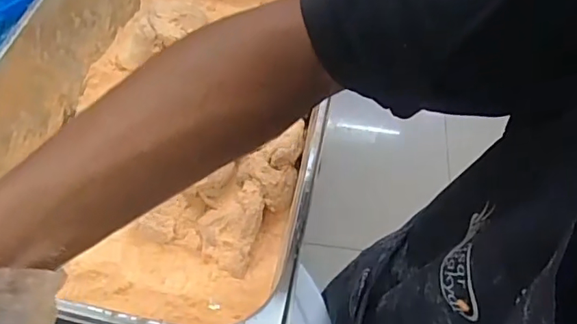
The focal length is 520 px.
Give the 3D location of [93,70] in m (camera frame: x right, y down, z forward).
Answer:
(-0.243, -0.116, 0.643)

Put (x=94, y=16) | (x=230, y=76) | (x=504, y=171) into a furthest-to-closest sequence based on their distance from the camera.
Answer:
1. (x=94, y=16)
2. (x=504, y=171)
3. (x=230, y=76)

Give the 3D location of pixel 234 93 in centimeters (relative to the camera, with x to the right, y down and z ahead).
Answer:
(-2.7, -3.5, 26.1)

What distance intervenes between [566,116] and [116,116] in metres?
0.218

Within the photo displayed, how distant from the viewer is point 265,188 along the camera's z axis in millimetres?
523

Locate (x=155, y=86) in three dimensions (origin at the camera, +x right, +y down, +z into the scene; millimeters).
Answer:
(-64, -37, 249)

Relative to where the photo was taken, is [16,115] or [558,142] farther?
[16,115]

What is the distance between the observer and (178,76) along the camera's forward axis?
9.94 inches

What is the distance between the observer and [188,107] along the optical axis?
24.9 cm

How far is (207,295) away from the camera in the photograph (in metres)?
0.535

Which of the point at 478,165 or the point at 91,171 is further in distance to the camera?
the point at 478,165

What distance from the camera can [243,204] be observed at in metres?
0.518

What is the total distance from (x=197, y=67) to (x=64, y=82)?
15.70 inches

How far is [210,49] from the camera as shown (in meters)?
0.262

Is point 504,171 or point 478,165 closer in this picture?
point 504,171

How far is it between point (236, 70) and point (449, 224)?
204 millimetres

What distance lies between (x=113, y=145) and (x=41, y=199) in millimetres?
36

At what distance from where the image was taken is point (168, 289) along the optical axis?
1.757 feet

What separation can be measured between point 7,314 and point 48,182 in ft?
0.182

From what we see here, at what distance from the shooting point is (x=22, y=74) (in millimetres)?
525

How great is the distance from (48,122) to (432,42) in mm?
463

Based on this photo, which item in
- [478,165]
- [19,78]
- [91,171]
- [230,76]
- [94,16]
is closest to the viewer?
[91,171]

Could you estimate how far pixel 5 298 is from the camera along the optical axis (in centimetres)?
18.4
